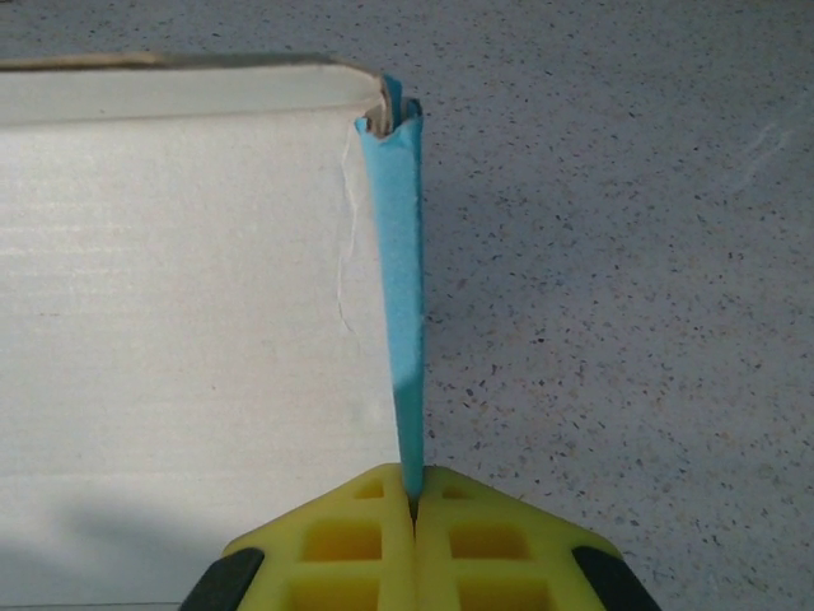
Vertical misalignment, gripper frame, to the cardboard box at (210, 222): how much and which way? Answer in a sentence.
To line the gripper up with the cardboard box in its own frame, it must move 0.046 meters up.
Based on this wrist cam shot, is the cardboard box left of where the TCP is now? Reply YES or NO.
YES.
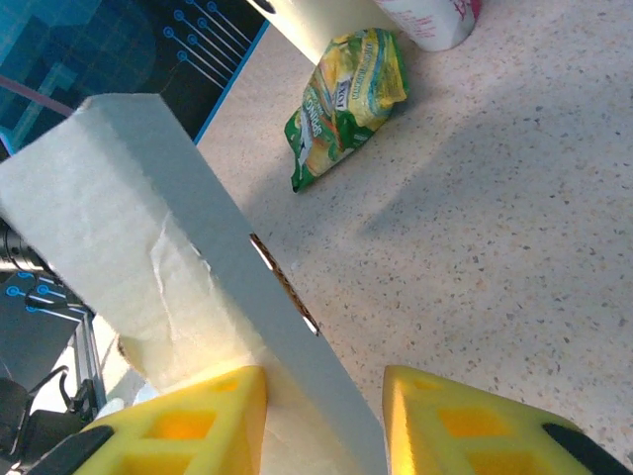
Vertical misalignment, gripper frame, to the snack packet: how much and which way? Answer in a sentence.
To line the gripper up with the snack packet in its own frame, it must move 0.049 meters up.
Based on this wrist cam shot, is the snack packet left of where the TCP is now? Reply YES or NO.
NO.
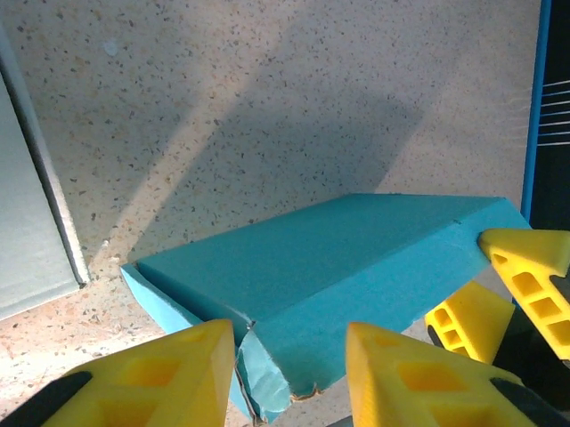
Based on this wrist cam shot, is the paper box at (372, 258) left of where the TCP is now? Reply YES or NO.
NO.
